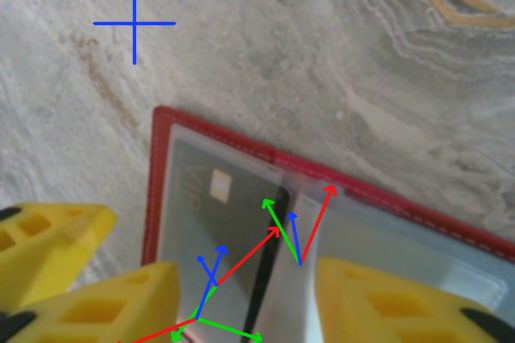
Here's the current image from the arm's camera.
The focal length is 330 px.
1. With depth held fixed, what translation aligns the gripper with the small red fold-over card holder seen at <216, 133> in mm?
left: 11 millimetres; up: 24 millimetres
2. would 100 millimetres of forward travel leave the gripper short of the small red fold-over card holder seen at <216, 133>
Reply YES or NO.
NO
